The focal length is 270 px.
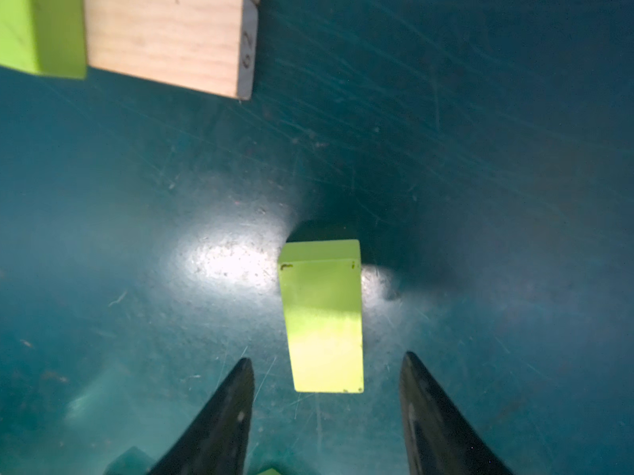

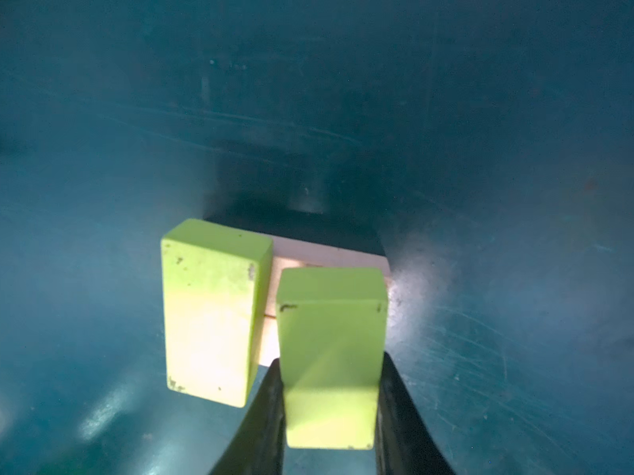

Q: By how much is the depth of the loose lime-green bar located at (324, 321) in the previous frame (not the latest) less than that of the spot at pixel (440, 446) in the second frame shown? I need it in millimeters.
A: 39
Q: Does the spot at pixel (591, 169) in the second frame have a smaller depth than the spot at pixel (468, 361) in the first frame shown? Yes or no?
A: Yes.
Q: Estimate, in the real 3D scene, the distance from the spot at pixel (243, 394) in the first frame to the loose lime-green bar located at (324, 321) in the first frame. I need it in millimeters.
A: 35
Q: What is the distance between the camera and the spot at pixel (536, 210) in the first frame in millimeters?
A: 95
